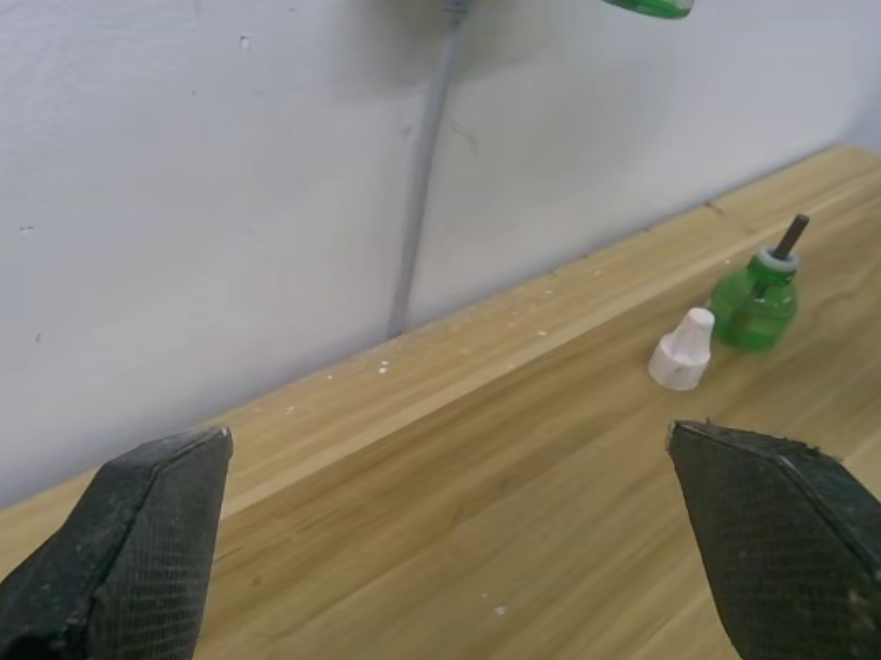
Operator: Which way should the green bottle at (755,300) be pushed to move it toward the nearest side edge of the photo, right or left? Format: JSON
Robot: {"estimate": "right"}
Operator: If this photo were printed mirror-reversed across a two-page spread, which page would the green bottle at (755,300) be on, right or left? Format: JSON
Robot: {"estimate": "left"}
